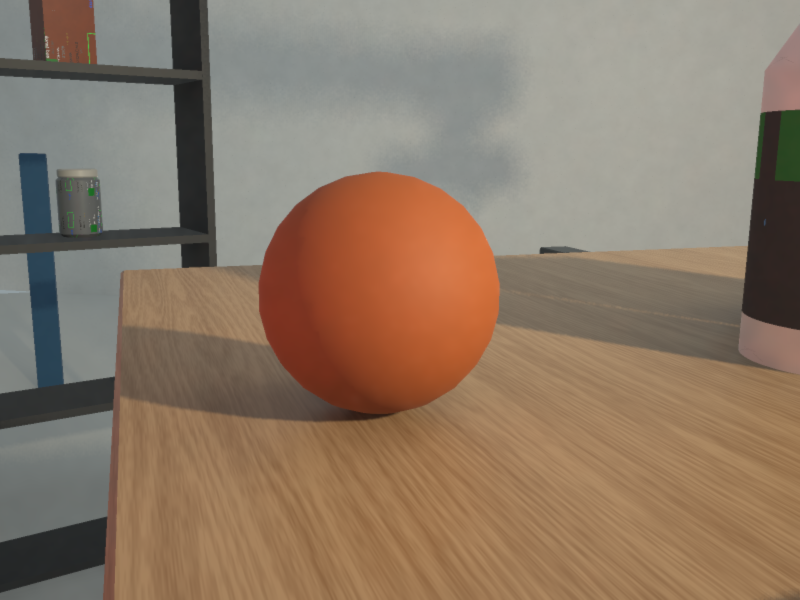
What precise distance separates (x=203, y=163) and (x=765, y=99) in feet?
4.33

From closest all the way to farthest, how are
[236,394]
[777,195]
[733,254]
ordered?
[236,394] < [777,195] < [733,254]

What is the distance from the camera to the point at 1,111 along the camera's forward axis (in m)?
4.09

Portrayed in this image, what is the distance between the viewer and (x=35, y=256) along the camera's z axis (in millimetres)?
2467

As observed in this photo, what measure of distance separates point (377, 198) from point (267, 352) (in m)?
0.11

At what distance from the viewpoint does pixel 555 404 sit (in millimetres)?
227

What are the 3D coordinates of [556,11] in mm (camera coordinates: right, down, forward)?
(702, -1294, 3468)

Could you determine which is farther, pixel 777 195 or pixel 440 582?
pixel 777 195

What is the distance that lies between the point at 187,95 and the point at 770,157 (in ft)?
4.61

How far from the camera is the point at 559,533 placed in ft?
0.49

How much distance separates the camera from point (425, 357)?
19.0cm

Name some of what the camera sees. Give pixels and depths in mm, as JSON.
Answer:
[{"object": "ball", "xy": [379, 293], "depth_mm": 183}]

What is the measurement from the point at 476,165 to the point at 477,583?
361.4 centimetres

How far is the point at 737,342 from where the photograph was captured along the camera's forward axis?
0.30 m

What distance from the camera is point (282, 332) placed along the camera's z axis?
19.6 centimetres

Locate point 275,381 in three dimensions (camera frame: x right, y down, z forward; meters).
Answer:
(-0.040, 0.026, 0.247)

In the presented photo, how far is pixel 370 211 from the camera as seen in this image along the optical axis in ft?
0.62

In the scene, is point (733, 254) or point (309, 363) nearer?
point (309, 363)
